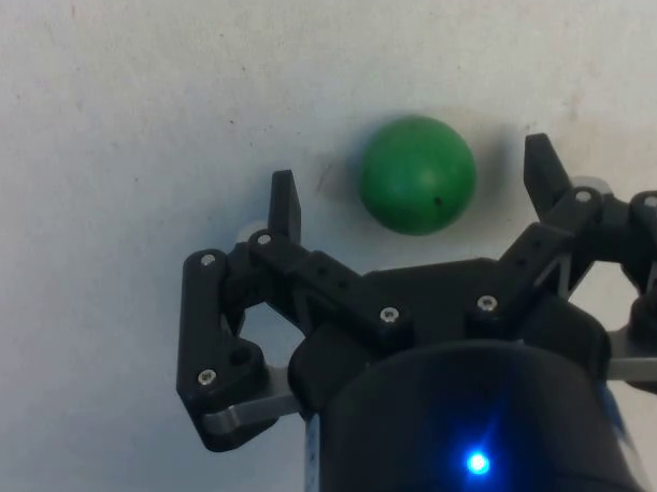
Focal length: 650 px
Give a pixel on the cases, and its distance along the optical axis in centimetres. This photo doesn't show any cases.
Is the camera closer to the point at (42, 335) than to the point at (511, 106)? True or false? false
Which is at less depth: the point at (628, 294) or the ball? Reply in plain English. The ball is in front.
Report the depth value at the point at (85, 260). A rough figure will do. Reply in plain English. 29 cm, roughly.
